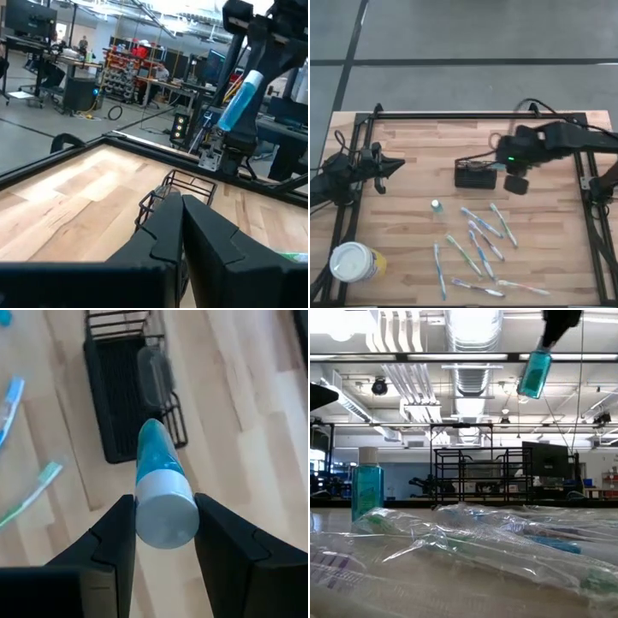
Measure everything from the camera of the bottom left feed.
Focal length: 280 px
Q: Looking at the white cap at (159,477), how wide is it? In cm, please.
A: 2.0 centimeters
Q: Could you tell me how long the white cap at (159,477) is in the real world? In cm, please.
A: 2.8 centimeters
